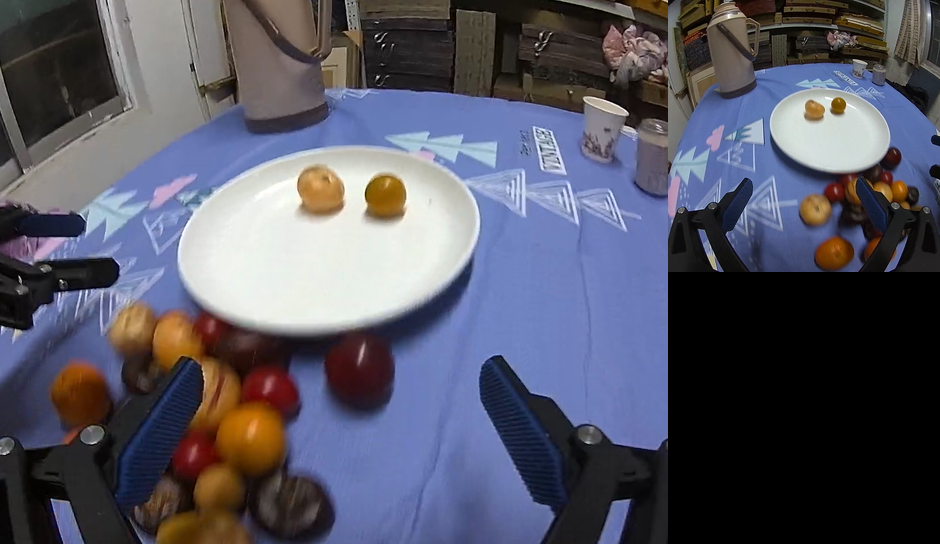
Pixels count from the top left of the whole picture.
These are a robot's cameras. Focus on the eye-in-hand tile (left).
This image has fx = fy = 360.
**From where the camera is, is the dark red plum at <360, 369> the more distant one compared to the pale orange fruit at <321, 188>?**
No.

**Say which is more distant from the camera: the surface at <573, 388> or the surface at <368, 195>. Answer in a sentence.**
Of the surface at <573, 388> and the surface at <368, 195>, the one with the larger depth is the surface at <368, 195>.

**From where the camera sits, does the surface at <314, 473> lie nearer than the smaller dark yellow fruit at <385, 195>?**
Yes.

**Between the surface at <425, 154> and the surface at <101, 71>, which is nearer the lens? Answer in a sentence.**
Of the surface at <101, 71> and the surface at <425, 154>, the camera is closer to the surface at <425, 154>.

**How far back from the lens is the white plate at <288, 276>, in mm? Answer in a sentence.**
Measured from the camera, the white plate at <288, 276> is 284 mm away.

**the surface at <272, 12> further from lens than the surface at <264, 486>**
Yes.

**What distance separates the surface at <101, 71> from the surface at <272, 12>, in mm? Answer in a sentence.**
The distance separating the surface at <101, 71> and the surface at <272, 12> is roughly 1210 mm.

